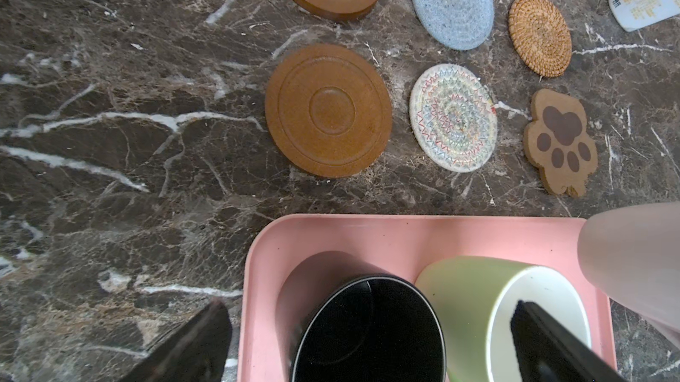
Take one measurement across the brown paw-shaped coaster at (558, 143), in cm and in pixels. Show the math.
Actual size ≈ 12.7 cm
Edge pixels: (541, 89), (575, 196)
Size in pixels = √((575 - 541)² + (196 - 89)²) = 112 px
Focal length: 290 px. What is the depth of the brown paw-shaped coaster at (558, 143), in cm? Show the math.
Depth = focal length × actual size / size in pixels = 290 × 12.7 / 112 = 32.9 cm
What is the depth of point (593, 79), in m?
0.399
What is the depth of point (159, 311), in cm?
18.7
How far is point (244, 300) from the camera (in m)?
0.195
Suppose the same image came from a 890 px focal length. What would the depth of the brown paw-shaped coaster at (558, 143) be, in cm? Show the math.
Depth = focal length × actual size / size in pixels = 890 × 12.7 / 112 = 100.9 cm
